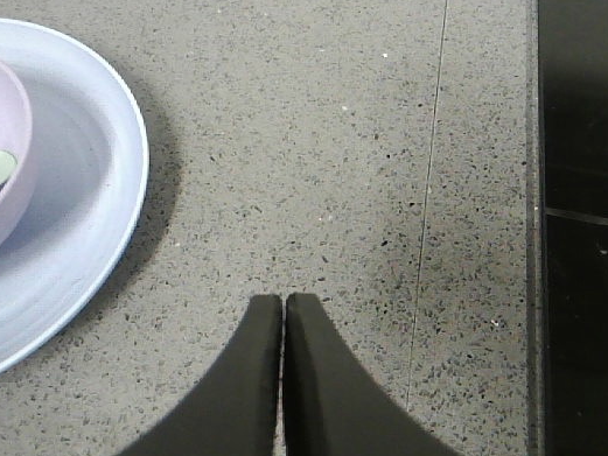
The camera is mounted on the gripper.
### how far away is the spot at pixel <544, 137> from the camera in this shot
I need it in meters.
0.340 m

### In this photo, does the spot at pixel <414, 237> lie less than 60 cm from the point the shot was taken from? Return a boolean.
true

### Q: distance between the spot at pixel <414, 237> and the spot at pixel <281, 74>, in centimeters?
13.6 cm

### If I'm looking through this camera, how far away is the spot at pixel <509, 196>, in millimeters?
324 mm

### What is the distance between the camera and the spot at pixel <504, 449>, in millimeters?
263 mm

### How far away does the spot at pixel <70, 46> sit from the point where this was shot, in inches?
12.7 in

